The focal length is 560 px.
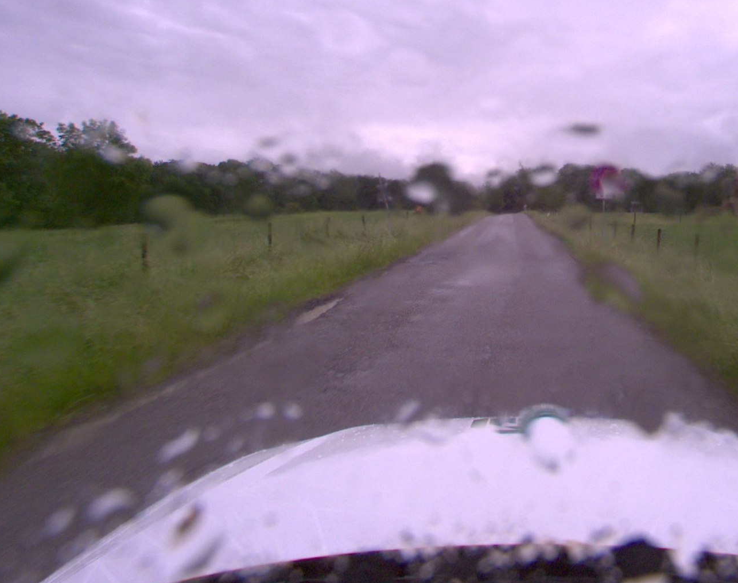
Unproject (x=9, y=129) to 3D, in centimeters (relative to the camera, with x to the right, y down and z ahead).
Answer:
(-4595, -2199, 8600)

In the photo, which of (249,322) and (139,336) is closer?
(139,336)

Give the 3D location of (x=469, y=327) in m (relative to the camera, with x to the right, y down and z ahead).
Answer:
(1.31, 0.46, 7.09)

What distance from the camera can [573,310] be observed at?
317 inches

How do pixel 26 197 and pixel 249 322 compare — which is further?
pixel 26 197

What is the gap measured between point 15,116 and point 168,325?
98.2 meters

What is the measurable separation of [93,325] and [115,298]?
125 cm

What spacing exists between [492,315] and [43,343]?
4916mm

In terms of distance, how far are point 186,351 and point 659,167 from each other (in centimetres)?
1581

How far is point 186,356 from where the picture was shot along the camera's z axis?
667 centimetres

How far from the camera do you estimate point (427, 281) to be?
456 inches

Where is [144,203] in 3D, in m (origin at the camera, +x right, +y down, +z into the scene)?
(-24.26, -10.25, 70.80)

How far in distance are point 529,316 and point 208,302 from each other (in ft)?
13.8

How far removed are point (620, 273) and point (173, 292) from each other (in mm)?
8250

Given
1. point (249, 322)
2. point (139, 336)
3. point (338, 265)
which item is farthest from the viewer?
point (338, 265)

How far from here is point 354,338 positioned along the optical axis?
7.08 m

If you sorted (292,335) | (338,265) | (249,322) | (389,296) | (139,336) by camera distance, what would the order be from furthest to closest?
(338,265)
(389,296)
(249,322)
(292,335)
(139,336)

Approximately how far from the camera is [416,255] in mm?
17263

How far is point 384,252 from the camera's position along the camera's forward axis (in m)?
15.8

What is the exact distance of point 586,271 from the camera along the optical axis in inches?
505

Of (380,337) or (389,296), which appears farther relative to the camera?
(389,296)

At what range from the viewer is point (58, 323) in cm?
594

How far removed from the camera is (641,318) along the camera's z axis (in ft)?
24.6
